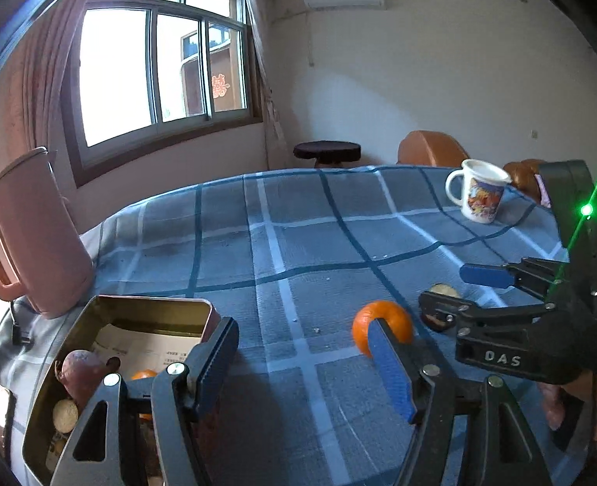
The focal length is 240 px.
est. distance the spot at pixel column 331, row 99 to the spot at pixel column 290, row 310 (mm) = 2477
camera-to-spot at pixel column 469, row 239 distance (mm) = 296
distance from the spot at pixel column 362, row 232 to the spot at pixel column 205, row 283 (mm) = 215
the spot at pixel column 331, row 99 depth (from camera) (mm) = 2122
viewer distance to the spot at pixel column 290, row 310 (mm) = 211
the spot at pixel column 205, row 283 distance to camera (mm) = 253
